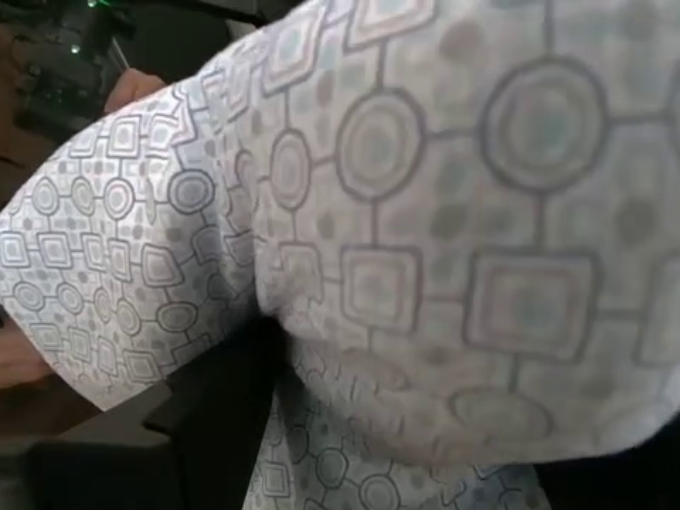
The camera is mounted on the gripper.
Input: How far from the camera would you say the surface at (x=676, y=408) is? [mm]
Output: 58
Input: How far from the camera would you say the surface at (x=463, y=31) is? [mm]
Output: 49
Input: How far from the camera would you say the surface at (x=306, y=177) is? [mm]
Output: 66
Input: How far from the camera would you say the surface at (x=418, y=417) is? [mm]
Output: 68
Input: How far from the camera would you say the surface at (x=405, y=309) is? [mm]
Output: 61
Input: How far from the camera would you say the surface at (x=156, y=234) is? [mm]
Output: 87
